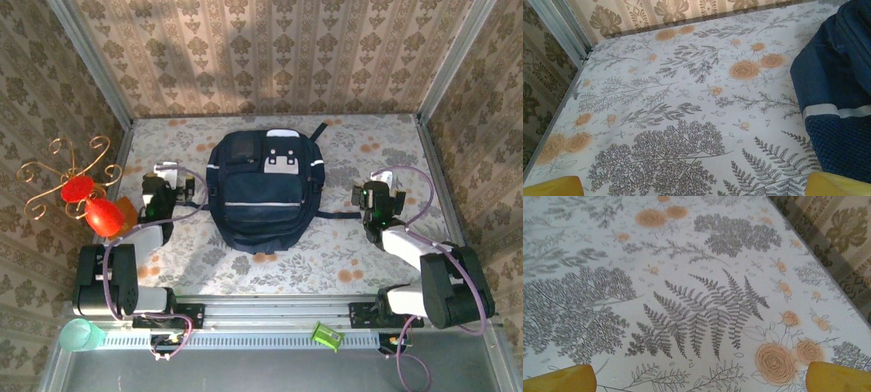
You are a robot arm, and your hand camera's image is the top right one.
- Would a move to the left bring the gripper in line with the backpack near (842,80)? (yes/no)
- No.
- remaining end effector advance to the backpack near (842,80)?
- 13.3cm.
